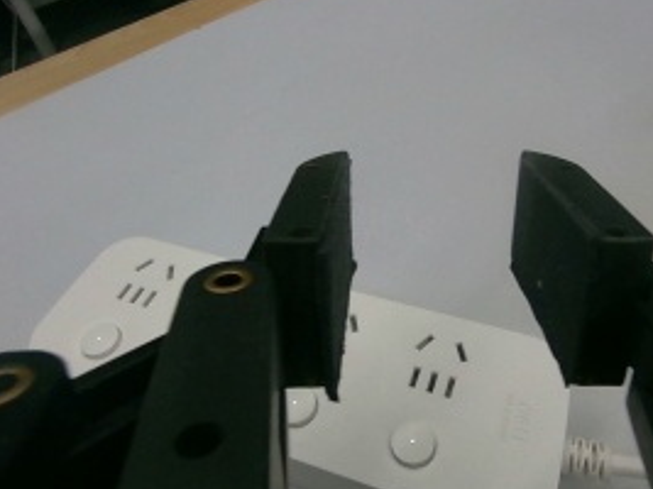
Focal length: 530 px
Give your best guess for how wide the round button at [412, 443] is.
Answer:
0.6 inches
